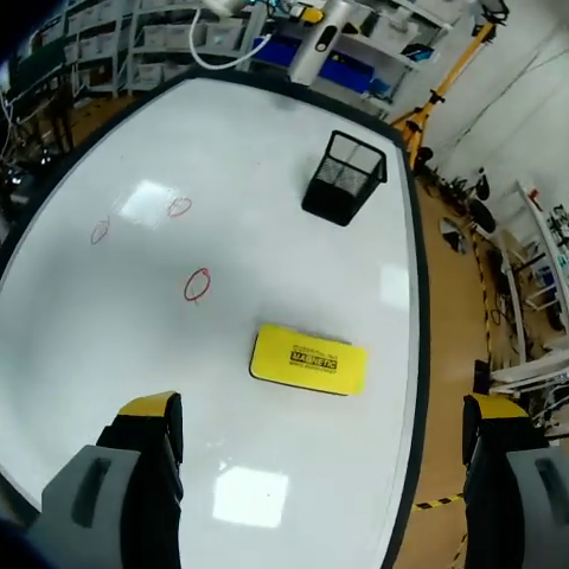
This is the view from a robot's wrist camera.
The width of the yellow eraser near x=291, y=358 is 0.047 metres.
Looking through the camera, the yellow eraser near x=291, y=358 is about 0.215 metres away.
